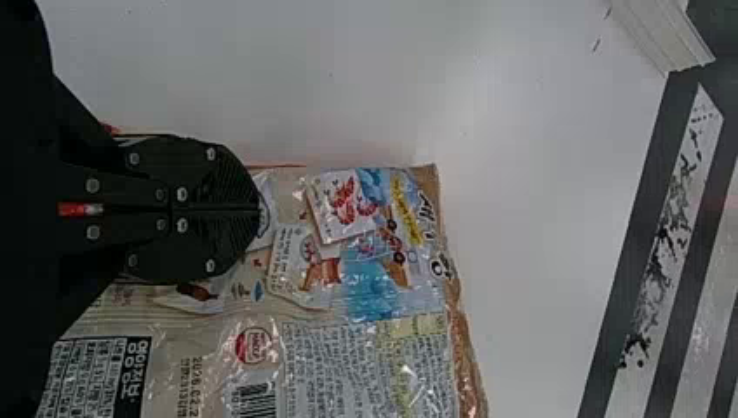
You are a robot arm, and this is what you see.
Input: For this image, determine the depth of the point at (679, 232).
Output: 212.7 centimetres.
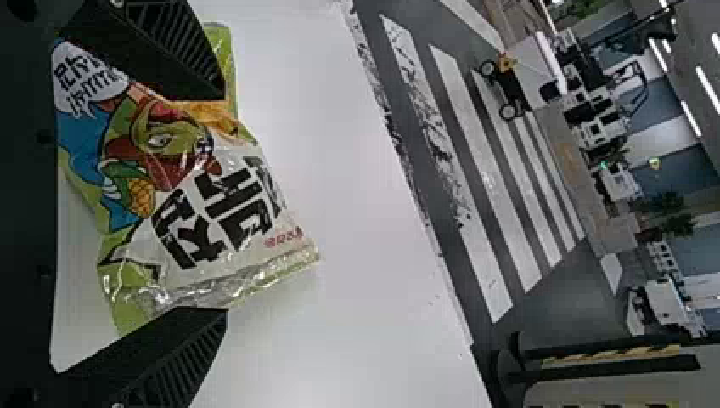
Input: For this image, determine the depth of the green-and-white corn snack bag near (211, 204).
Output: 24.3 centimetres.
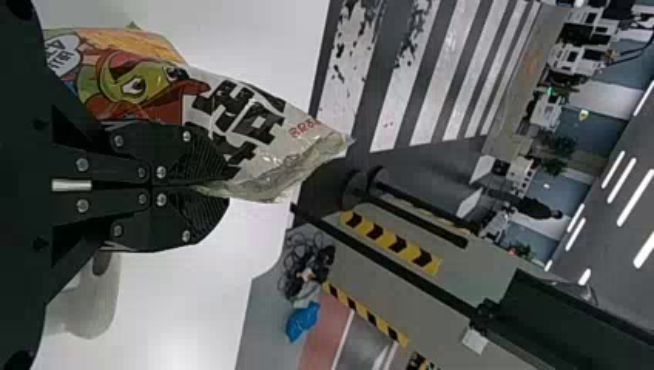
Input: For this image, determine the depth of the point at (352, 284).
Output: 257.0 centimetres.
